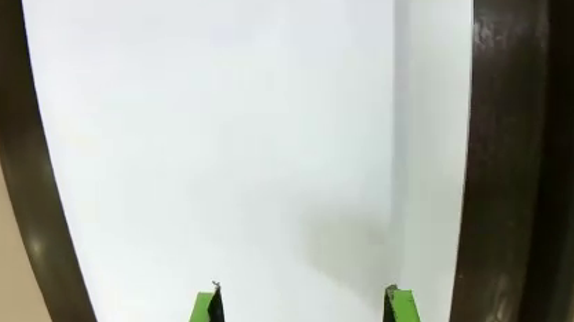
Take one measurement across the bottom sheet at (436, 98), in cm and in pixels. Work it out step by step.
True span: about 2.6 cm
Endpoints: (393, 97), (469, 99)
Span in pixels = sqrt((469 - 393)^2 + (99 - 97)^2) = 76 px
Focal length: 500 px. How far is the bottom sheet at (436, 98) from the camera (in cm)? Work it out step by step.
Distance = focal length * true span / span in pixels = 500 * 2.6 / 76 = 17.1 cm
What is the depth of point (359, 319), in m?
0.209
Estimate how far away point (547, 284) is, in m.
0.166
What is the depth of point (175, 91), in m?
0.203
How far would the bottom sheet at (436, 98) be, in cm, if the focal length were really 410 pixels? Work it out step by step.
Distance = focal length * true span / span in pixels = 410 * 2.6 / 76 = 14.0 cm
